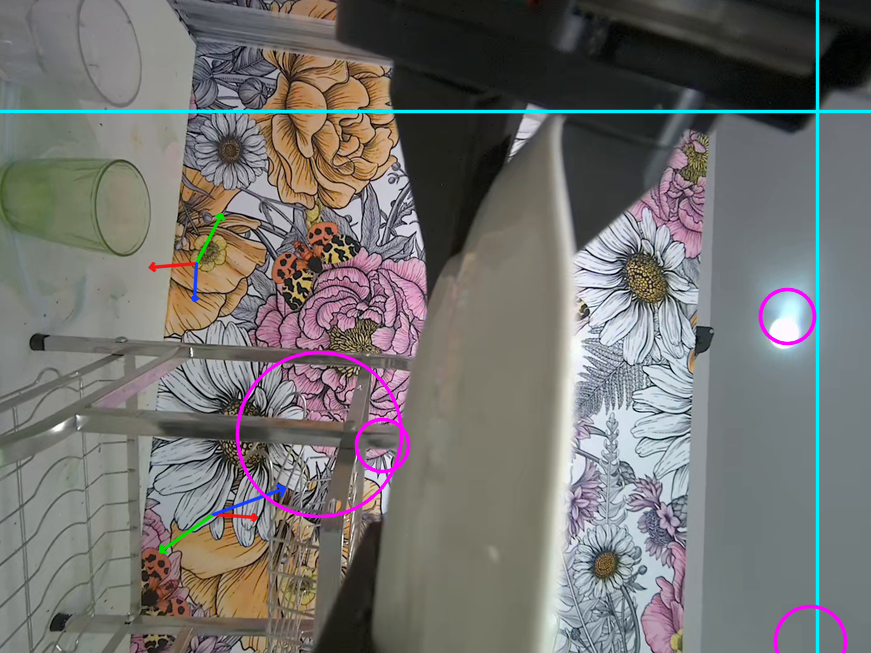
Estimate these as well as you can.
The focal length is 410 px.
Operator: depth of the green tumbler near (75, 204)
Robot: 34.6 centimeters
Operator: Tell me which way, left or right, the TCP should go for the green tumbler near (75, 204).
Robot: Left
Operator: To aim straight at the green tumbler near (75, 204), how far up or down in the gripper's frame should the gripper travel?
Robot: 0.4 centimeters up
